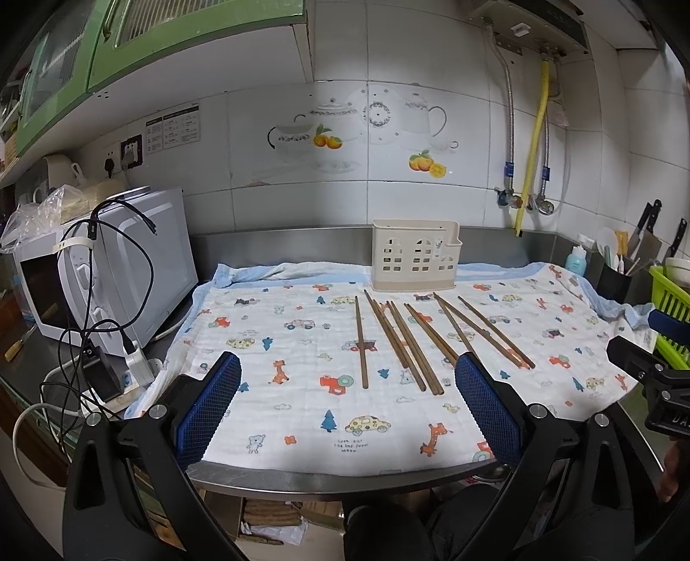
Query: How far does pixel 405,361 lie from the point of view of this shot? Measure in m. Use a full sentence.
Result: The depth of pixel 405,361 is 0.373 meters.
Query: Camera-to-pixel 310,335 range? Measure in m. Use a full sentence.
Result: Pixel 310,335 is at a depth of 0.436 meters.
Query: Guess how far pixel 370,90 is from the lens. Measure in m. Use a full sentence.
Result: The camera is separated from pixel 370,90 by 0.509 meters.
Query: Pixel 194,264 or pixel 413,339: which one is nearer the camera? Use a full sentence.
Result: Pixel 194,264 and pixel 413,339 differ in depth, and the closer of them is pixel 413,339.
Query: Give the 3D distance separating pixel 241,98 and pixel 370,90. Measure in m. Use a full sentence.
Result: The real-world distance between pixel 241,98 and pixel 370,90 is approximately 0.306 meters.
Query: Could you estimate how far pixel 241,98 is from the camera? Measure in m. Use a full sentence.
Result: In this image, the depth of pixel 241,98 is roughly 0.486 meters.
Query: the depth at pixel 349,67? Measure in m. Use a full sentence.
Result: Pixel 349,67 lies at roughly 0.477 meters from the camera.
